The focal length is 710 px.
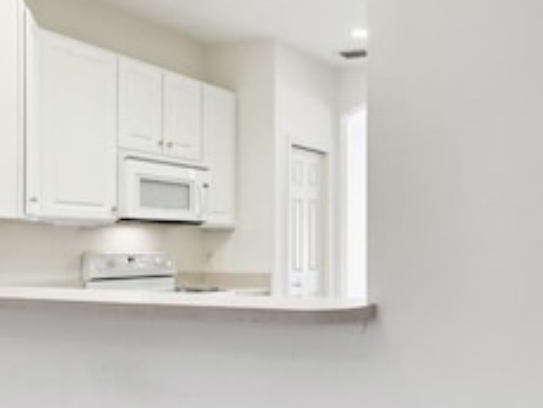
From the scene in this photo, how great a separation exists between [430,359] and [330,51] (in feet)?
13.9

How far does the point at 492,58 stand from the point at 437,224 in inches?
18.7

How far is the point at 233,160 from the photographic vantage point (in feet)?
18.5

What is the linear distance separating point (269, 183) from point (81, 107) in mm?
1604

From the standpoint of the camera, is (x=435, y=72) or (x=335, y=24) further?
(x=335, y=24)

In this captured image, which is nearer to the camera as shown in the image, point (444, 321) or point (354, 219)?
point (444, 321)

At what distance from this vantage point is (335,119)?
6.30 meters

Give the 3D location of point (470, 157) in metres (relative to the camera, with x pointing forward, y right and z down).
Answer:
(1.87, 0.55, -0.13)

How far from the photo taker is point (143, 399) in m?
2.49

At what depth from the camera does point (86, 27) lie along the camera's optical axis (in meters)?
4.90

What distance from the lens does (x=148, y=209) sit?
474 centimetres

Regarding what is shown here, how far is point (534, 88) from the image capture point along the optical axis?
70.1 inches

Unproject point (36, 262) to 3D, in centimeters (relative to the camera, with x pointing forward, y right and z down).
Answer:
(446, -132, 35)

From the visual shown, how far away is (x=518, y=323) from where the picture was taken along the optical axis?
1766mm

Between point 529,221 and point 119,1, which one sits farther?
point 119,1

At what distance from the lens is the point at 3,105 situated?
3786mm

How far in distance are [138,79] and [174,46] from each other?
92cm

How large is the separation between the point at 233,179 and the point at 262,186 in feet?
0.79

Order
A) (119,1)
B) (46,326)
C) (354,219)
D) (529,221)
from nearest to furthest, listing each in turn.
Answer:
(529,221)
(46,326)
(119,1)
(354,219)

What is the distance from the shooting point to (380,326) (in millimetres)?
2000

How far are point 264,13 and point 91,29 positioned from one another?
43.8 inches

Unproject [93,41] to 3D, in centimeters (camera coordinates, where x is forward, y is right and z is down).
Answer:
(494, -110, -104)

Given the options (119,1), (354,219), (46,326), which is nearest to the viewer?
(46,326)
